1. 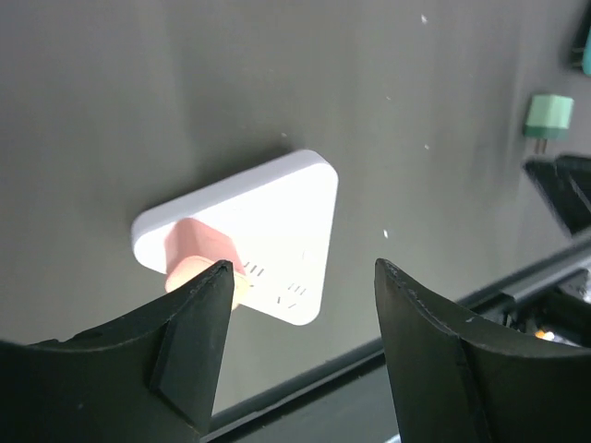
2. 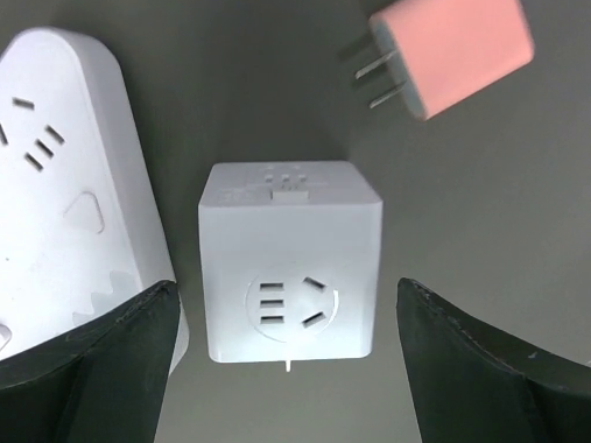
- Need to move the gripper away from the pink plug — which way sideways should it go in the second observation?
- Left
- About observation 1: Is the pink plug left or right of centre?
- Left
